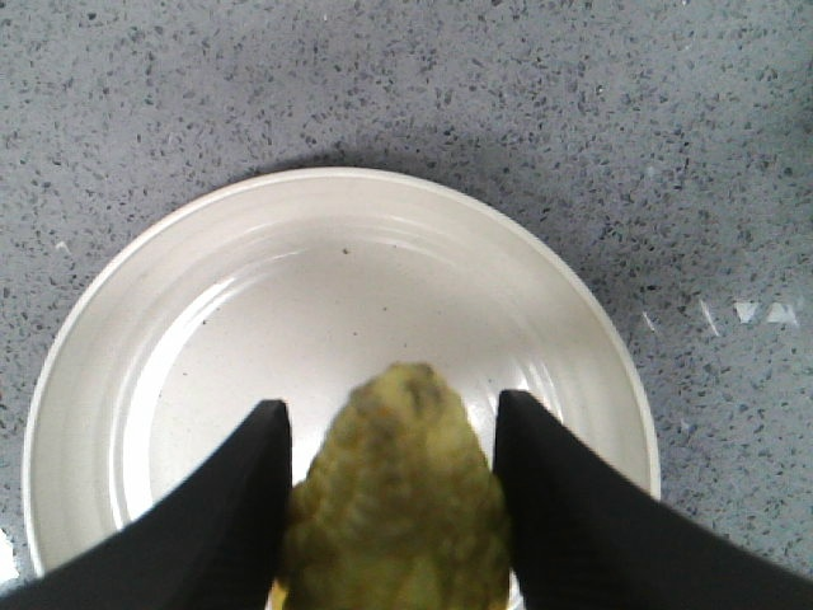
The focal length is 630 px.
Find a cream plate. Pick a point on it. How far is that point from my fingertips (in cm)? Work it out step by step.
Where the fingertips would meet: pixel (393, 436), depth ≈ 12.0 cm
Cream plate: pixel (283, 286), depth ≈ 22.5 cm
Forward = object depth - fingertip depth = 22.5 - 12.0 = 10.5 cm
Right of the fingertips ≈ -3.9 cm
Down from the fingertips ≈ -2.8 cm
Total distance = sqrt(forward^2 + right^2 + down^2) = sqrt(10.5^2 + (-3.9)^2 + (-2.8)^2) = 11.5 cm
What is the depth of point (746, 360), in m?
0.23
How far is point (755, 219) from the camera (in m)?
0.23
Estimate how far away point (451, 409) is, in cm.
10.3
